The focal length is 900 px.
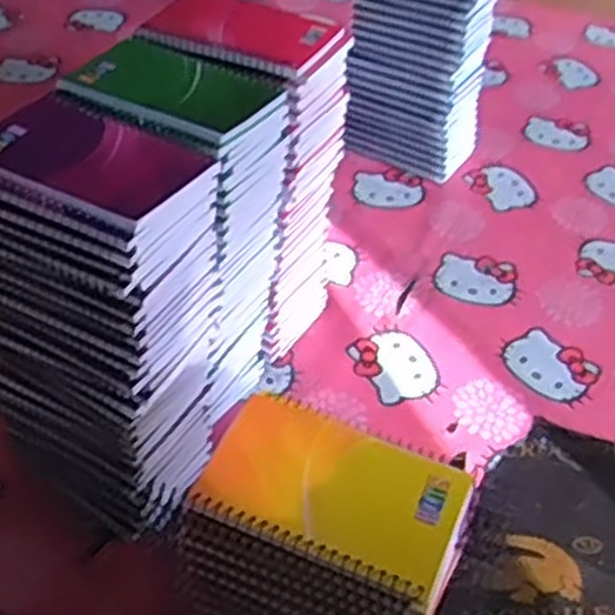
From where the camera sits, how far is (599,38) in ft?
4.581

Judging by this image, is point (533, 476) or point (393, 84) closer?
point (533, 476)

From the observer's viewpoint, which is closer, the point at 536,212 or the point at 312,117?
the point at 312,117

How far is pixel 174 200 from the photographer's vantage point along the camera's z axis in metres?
0.520

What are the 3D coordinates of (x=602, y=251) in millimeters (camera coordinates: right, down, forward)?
(318, -61, 973)

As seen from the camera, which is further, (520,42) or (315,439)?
(520,42)

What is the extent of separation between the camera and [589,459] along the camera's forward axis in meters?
0.760

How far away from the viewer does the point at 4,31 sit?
1270mm

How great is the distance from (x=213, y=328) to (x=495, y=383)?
0.294 meters

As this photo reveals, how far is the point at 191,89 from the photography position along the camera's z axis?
58.9 centimetres

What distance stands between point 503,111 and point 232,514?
2.894 feet

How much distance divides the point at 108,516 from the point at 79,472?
39 millimetres

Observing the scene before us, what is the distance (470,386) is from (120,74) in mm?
407

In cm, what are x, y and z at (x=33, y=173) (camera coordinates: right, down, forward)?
(-15.4, -7.5, 50.2)

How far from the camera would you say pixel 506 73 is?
4.149 feet

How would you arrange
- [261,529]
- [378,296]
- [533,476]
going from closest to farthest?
[261,529] < [533,476] < [378,296]

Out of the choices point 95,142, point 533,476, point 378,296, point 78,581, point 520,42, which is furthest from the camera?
point 520,42

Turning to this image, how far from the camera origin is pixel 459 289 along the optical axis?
91.5 cm

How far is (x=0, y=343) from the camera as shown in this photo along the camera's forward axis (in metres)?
0.598

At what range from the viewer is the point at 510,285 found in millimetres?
918

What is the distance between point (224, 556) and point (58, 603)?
0.190m

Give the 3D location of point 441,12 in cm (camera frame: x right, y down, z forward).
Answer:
(14.0, -30.8, 92.8)

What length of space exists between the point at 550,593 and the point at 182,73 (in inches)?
17.78
